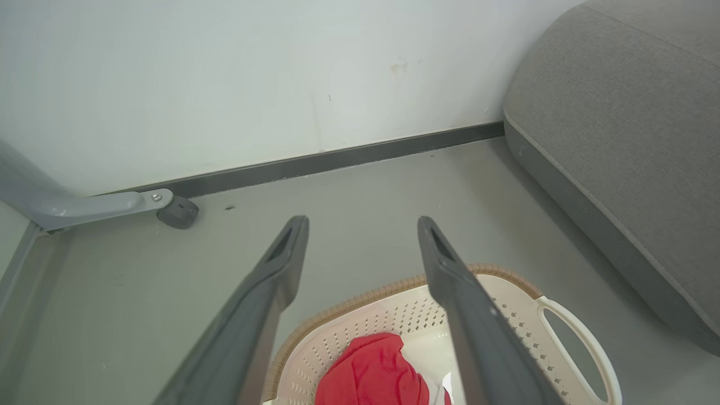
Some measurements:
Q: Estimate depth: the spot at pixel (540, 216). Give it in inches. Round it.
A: The depth is 22 in.
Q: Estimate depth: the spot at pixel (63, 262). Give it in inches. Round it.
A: The depth is 18 in.
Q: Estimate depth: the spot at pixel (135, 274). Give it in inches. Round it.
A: The depth is 18 in.
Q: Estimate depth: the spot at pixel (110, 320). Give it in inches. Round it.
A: The depth is 16 in.
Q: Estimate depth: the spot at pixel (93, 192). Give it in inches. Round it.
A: The depth is 20 in.
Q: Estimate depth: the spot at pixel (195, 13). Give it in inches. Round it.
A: The depth is 14 in.
